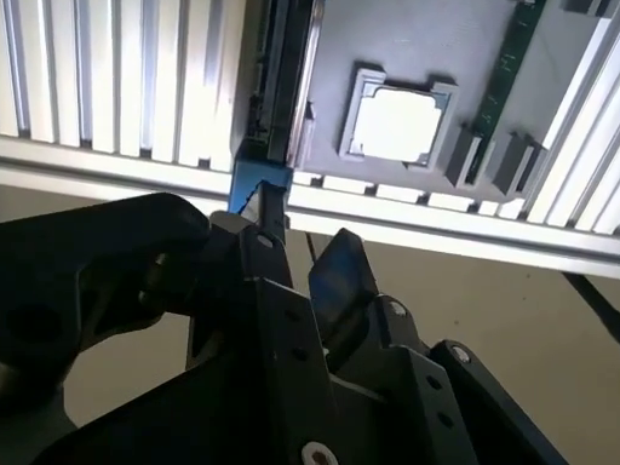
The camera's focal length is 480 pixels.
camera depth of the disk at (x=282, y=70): 15.6 cm
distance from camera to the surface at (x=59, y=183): 34.4 cm
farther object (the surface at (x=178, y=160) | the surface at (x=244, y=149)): the surface at (x=178, y=160)
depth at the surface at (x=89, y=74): 30.8 cm
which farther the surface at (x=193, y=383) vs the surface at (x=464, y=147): the surface at (x=464, y=147)
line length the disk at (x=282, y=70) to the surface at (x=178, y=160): 20.5 cm
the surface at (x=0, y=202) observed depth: 124.5 cm
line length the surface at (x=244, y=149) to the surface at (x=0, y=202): 134.9 cm
